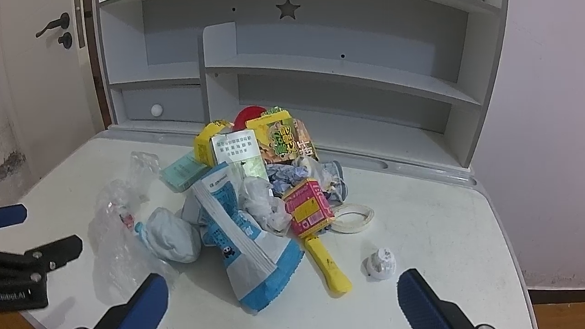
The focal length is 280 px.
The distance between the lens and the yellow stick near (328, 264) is 263 mm.
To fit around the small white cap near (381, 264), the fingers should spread 31 mm.
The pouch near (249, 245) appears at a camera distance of 225 mm.
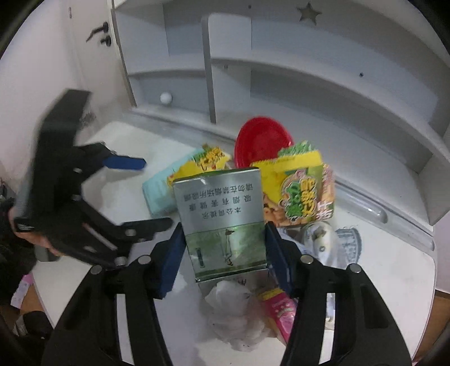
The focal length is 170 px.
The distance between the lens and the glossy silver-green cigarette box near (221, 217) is 109 mm.
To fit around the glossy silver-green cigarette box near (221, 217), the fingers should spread 53 mm.
